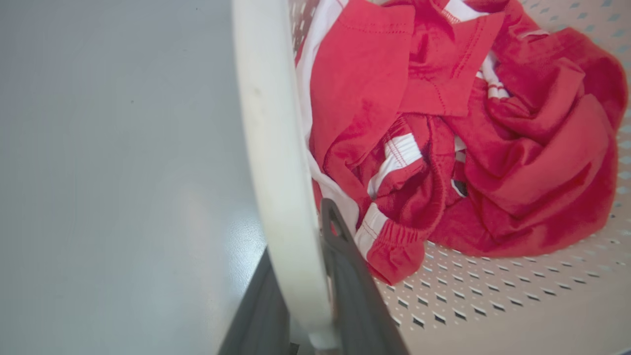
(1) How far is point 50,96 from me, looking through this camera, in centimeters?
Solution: 28.0cm
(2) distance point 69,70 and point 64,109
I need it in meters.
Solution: 0.052m
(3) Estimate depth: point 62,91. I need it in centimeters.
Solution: 28.4cm
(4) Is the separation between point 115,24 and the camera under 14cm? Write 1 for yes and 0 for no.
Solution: 0
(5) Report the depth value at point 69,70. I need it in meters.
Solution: 0.287m
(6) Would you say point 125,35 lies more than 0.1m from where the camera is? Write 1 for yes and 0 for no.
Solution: 1
